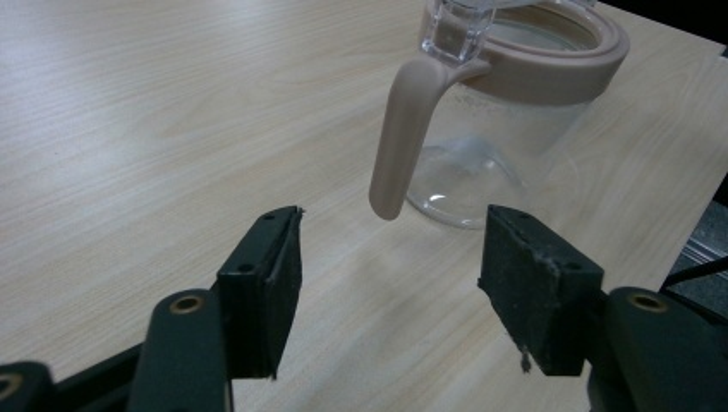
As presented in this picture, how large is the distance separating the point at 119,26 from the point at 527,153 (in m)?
0.334

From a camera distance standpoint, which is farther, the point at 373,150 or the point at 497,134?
the point at 373,150

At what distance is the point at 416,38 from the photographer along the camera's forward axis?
1.125ft

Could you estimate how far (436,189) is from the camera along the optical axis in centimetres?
18.3

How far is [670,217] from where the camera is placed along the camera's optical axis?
215 mm

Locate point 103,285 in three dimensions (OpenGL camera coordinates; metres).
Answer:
(-0.109, -0.033, -0.155)

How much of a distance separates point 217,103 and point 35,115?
0.340ft

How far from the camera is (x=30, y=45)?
0.273 m

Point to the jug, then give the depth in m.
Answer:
[502, 112], 0.142 m

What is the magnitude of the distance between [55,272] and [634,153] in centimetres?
33.7

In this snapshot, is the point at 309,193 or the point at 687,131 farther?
the point at 687,131

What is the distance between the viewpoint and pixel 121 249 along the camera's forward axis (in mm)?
167

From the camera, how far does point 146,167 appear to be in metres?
0.203

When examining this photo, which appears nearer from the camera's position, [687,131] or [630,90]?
[687,131]

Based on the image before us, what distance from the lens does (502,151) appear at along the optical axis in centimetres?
15.8

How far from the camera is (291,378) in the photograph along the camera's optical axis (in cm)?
13.8

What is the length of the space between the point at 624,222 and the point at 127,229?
26.1cm

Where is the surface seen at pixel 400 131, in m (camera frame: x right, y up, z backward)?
(0.013, 0.027, -0.134)
